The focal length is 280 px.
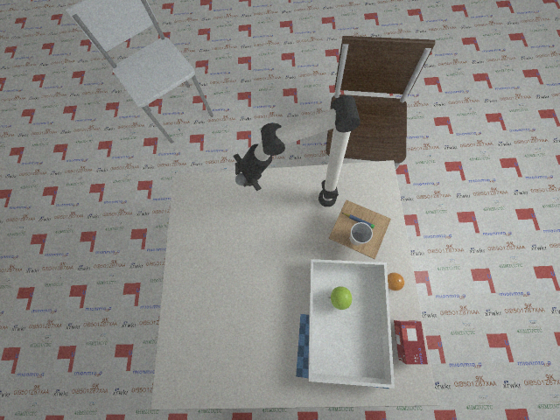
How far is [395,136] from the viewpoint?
5.181 feet

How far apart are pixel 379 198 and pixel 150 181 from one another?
1.709 metres

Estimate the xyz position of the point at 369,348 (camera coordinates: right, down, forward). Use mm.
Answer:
(306, 472, 957)

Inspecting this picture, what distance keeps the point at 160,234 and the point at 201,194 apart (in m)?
0.976

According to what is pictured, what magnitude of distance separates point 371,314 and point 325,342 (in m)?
0.190

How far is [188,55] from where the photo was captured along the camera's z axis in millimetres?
2489

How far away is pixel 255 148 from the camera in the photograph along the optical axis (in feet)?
2.411

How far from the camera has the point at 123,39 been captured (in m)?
1.800

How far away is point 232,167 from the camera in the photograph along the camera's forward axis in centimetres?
210.8

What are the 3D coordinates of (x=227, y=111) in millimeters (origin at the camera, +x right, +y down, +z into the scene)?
(-428, -796, 2271)

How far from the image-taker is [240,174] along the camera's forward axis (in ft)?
2.806

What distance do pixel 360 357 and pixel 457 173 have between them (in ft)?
5.229

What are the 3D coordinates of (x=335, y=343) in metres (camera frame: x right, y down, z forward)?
(0.192, 0.460, 0.969)

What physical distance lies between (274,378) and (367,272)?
49.1 cm

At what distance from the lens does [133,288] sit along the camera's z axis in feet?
6.158

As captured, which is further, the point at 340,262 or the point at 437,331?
the point at 437,331

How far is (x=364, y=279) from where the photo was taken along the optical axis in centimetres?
102.8

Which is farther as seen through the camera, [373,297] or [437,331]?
[437,331]

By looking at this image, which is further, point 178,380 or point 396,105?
point 396,105

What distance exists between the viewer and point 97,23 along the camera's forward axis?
5.403 ft

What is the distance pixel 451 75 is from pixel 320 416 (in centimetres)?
257.4
